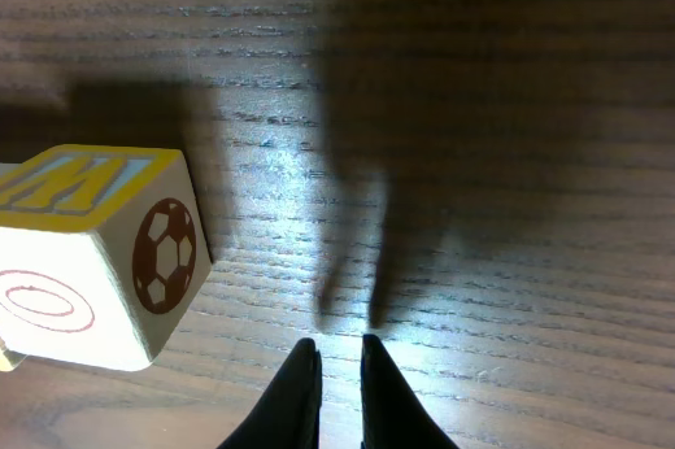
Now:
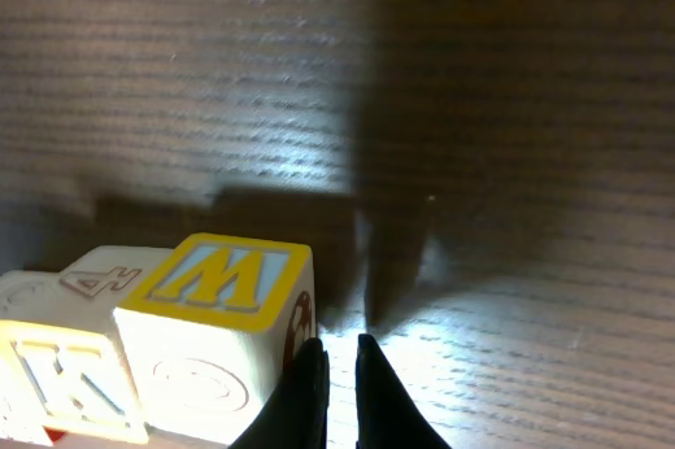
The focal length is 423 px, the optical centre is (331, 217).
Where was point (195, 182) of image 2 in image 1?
[44, 77]
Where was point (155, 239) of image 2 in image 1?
[22, 153]
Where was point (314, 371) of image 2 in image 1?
on the gripper
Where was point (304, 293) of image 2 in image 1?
[171, 201]
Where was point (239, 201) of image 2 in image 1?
[97, 97]
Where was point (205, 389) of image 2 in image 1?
[50, 301]
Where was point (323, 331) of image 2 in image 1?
[219, 245]
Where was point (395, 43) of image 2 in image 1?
out of view
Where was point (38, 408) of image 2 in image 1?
out of view
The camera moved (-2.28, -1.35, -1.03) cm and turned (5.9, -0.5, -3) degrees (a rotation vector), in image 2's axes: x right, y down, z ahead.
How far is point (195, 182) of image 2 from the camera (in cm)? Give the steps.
Same point in image 1: (44, 77)
Lens distortion: small
Corrected for the turn = (44, 77) rotated by (-5.9, 0.5, 3) degrees = (64, 110)
Parallax in x = 64 − 195 = -131 px
Pixels from centre = 64 − 331 = -267 px
Depth = (focal length × move right − pixels from centre × move ahead) / parallax = (423 × (-2.28) − (-267) × (-1.03)) / (-131) = (-964.44 − 275.01) / (-131) = -1239.45 / (-131) = 9.5 cm
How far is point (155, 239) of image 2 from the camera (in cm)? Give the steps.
Same point in image 1: (22, 153)
Lens distortion: small
Corrected for the turn = (22, 153) rotated by (-5.9, 0.5, 3) degrees = (34, 182)
Parallax in x = 34 − 155 = -121 px
Pixels from centre = 34 − 331 = -297 px
Depth = (focal length × move right − pixels from centre × move ahead) / parallax = (423 × (-2.28) − (-297) × (-1.03)) / (-121) = (-964.44 − 305.91) / (-121) = -1270.35 / (-121) = 10.5 cm
